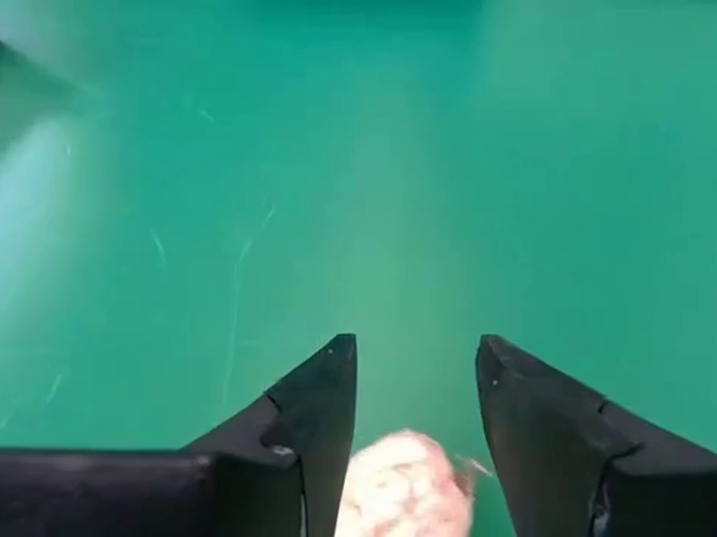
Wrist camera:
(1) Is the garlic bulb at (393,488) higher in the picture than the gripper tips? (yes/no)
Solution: no
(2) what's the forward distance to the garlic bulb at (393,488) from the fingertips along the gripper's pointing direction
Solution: roughly 1.4cm
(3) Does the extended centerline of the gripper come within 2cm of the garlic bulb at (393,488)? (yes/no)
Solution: no
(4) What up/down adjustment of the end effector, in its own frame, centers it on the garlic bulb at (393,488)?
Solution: 5.1cm down
